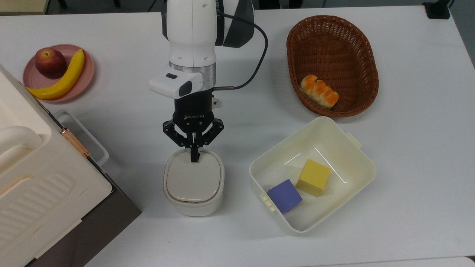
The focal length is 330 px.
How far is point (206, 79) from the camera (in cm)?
60.2
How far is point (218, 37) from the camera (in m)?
0.650
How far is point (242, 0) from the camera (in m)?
0.635
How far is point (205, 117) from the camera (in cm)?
67.4
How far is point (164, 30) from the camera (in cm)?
61.9
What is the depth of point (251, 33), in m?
0.665
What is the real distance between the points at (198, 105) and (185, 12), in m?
0.172
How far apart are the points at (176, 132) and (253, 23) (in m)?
0.270
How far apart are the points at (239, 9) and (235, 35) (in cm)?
4.9
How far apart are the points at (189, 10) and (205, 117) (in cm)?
21.7
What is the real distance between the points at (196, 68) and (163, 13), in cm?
12.8
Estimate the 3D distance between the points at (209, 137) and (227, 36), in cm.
20.9
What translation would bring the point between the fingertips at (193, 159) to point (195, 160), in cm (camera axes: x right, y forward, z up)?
0.6, -1.2, 0.0
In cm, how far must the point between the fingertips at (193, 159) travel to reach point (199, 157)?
1.6
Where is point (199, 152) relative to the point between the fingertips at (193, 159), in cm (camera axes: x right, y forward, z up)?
1.5, -1.5, 1.7
